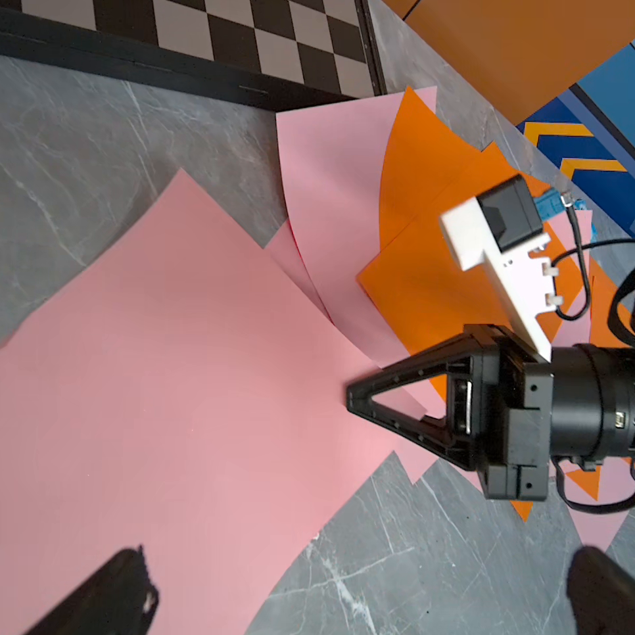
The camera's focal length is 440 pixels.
What's the forward offset of the pink sheet at (154, 423) from the fingertips along the tool axis (inches)?
=> 5.9 inches
How far forward must the end effector still travel before its fingertips draw even with the black-and-grey checkered board at (246, 1) (inches)?
=> 13.2 inches
Relative to the TCP, is the black-and-grey checkered board at (246, 1) off to the right?
=> no
how much left or right till im lined up with the pink sheet at (154, 423)
Measure in inches.
=> left by 4.9 inches
